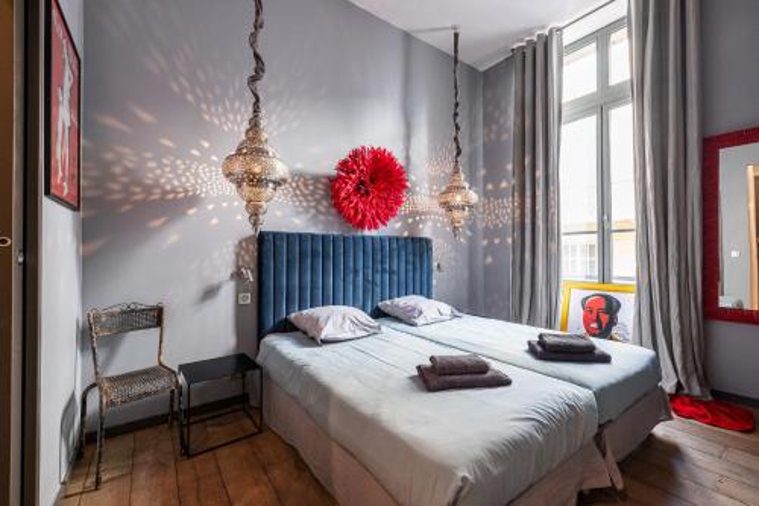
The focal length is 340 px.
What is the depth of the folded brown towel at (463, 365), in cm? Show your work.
Edge pixels: (429, 366), (489, 364)
Physical span ≈ 30.0 cm
Span in the image = sqrt((489 - 429)^2 + (366 - 364)^2) = 60 px
Depth = focal length * physical span / span in the image = 340 * 30.0 / 60 = 170.0 cm
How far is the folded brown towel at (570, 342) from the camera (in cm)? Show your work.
Edge pixels: (537, 342), (595, 344)
Physical span ≈ 34.5 cm
Span in the image = sqrt((595 - 537)^2 + (344 - 342)^2) = 58 px
Depth = focal length * physical span / span in the image = 340 * 34.5 / 58 = 202.2 cm
